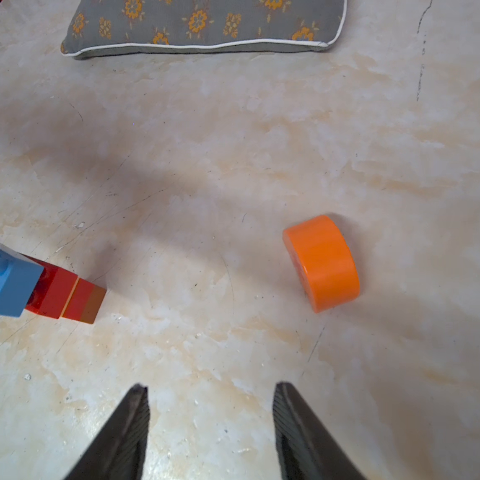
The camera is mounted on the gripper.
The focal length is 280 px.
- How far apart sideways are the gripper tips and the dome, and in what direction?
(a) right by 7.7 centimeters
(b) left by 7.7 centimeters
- a
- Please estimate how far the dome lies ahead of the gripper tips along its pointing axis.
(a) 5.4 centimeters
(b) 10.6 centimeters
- b
